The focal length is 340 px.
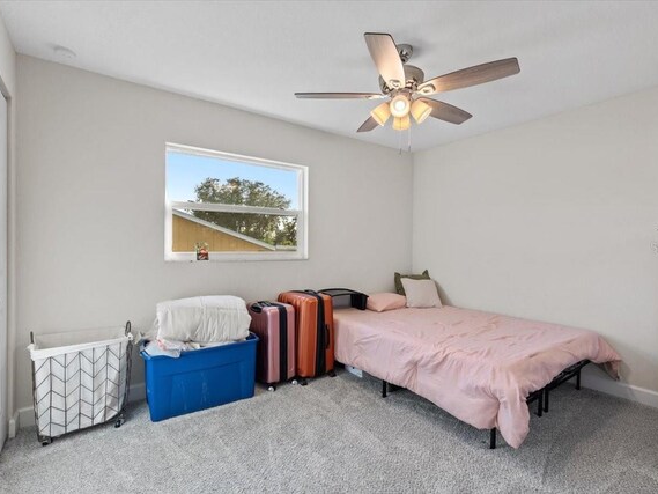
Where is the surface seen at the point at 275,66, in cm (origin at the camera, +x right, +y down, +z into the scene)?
(-37, -127, 242)

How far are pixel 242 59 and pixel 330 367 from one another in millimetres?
2615

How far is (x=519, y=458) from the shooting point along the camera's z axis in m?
1.97

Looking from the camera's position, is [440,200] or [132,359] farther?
[440,200]

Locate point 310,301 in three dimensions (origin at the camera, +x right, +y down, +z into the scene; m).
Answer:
(-0.16, 0.49, 3.09)

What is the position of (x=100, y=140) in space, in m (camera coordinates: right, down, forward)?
(-1.71, -0.80, 2.62)

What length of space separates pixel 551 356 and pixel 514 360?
37 centimetres

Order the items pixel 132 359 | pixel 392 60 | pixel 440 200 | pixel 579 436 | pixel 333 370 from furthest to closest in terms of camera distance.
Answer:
pixel 440 200 > pixel 333 370 > pixel 132 359 > pixel 579 436 > pixel 392 60

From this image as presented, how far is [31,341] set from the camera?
2.38 metres

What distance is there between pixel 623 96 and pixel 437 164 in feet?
6.11

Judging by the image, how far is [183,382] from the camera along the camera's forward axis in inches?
98.9

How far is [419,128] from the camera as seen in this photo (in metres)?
3.65

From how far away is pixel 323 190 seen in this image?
3.81 m

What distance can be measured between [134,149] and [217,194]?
2.50 feet

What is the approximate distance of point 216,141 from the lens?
3.15 metres

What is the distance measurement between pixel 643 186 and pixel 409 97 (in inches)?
83.7

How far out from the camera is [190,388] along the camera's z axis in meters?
2.54

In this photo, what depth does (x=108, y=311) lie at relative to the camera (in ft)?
8.71

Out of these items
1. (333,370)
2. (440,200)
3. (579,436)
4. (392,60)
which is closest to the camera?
(392,60)

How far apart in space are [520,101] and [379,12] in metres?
1.72

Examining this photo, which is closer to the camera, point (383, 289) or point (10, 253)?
point (10, 253)

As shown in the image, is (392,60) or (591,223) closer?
(392,60)

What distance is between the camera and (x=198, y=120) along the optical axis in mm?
3038
